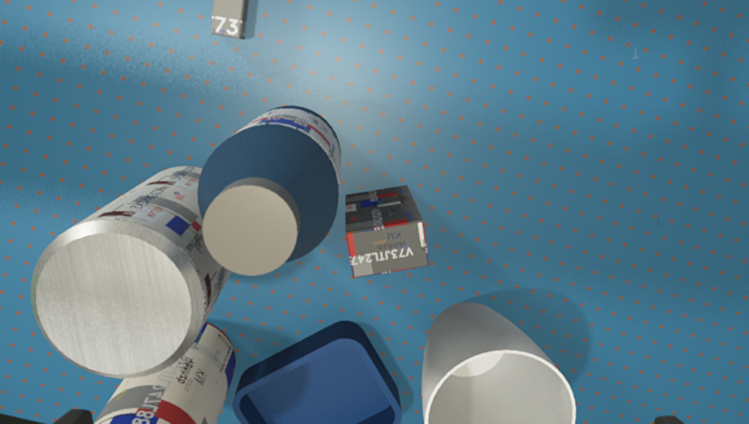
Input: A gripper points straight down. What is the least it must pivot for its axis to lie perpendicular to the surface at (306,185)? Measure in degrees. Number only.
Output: 65
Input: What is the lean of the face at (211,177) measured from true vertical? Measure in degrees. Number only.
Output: 25
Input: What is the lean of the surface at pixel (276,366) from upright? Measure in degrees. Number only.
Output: 1
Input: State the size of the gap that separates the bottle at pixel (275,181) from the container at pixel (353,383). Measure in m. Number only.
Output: 0.077
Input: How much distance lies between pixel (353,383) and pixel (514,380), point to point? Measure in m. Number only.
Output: 0.097
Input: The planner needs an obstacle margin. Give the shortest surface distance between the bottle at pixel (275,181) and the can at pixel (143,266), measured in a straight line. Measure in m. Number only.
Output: 0.009
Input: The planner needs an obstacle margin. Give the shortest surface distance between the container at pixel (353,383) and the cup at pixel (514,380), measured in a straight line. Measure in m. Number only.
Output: 0.022
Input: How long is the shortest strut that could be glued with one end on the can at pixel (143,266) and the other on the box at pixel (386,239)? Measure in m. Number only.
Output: 0.056
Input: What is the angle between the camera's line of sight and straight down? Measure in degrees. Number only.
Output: 15
